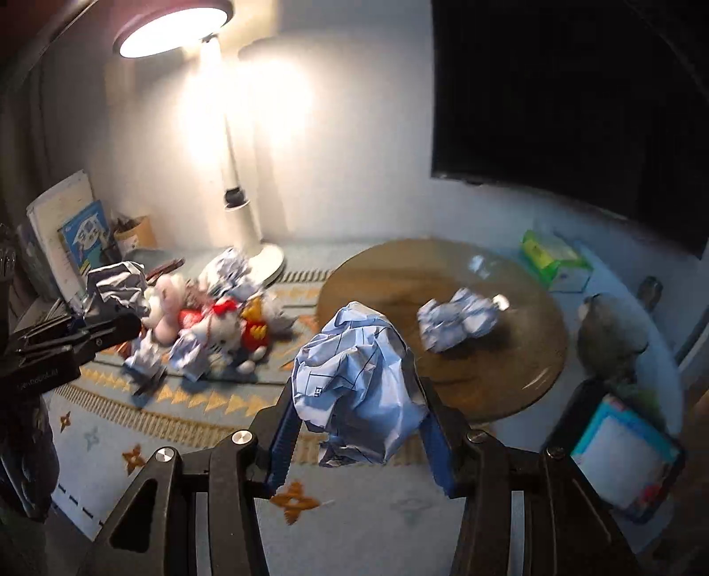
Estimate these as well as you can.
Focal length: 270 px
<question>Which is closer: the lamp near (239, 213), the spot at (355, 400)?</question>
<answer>spot at (355, 400)</answer>
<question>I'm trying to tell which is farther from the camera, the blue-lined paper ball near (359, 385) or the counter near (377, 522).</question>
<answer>counter</answer>
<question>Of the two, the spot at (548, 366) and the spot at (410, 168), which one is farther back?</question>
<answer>spot at (410, 168)</answer>
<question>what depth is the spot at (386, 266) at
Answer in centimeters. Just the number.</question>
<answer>34.7</answer>
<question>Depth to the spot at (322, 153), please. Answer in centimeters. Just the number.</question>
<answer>39.1</answer>
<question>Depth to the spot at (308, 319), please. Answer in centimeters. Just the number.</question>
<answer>34.4</answer>
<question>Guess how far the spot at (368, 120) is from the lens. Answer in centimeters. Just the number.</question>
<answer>35.1</answer>
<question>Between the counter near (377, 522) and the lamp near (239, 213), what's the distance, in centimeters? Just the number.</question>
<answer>44.1</answer>
